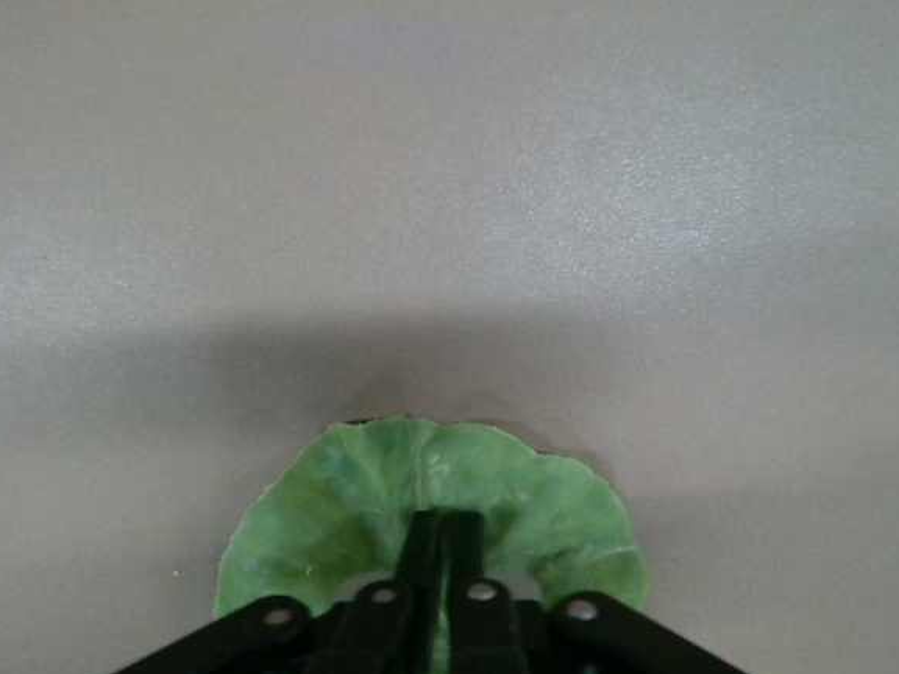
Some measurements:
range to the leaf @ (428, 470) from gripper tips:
1.0 in
